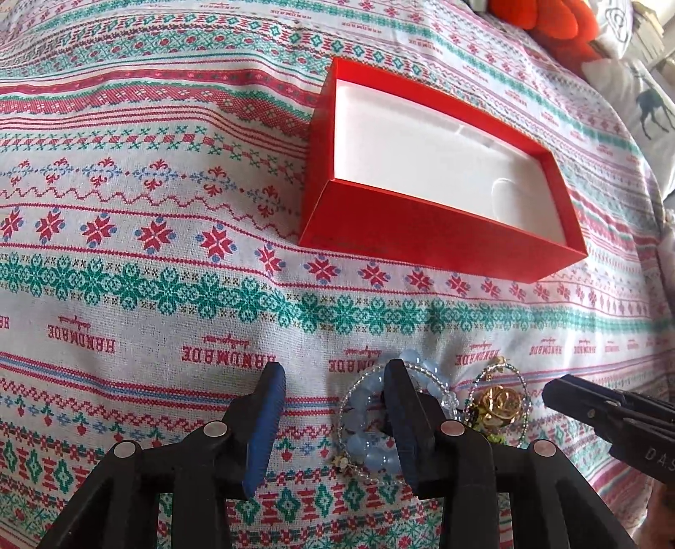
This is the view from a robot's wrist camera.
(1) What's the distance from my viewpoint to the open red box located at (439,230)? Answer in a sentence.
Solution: It's 5.5 in away.
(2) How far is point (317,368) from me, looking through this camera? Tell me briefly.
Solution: Maybe 5.7 in.
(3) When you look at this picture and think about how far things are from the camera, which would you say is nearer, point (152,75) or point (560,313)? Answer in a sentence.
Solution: That's point (152,75).
